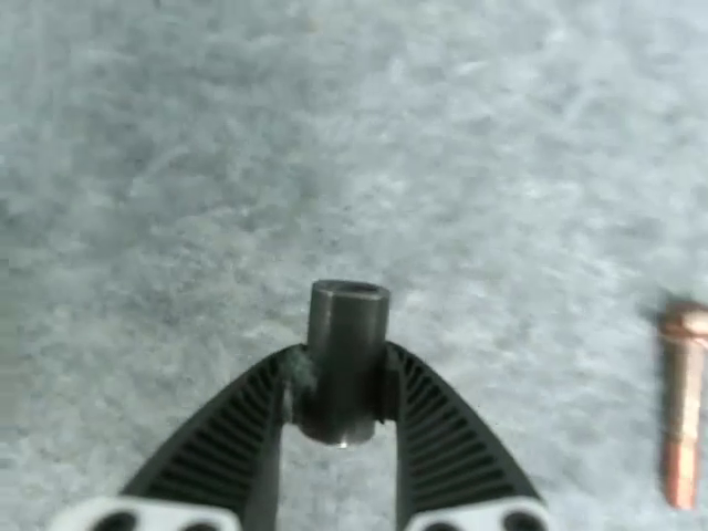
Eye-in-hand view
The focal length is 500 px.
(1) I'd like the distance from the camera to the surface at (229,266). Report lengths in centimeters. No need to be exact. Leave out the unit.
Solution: 18
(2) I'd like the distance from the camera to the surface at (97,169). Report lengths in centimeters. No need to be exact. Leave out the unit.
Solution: 18
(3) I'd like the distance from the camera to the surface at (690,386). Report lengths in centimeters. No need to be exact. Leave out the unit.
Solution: 16
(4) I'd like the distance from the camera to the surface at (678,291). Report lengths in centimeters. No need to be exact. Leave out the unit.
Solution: 17
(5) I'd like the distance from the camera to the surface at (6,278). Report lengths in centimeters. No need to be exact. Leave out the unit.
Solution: 19
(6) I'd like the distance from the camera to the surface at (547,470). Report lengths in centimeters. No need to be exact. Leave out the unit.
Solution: 18
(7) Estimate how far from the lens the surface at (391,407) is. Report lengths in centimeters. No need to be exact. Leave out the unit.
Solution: 11
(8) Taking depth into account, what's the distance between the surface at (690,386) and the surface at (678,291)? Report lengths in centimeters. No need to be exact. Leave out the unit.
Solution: 3
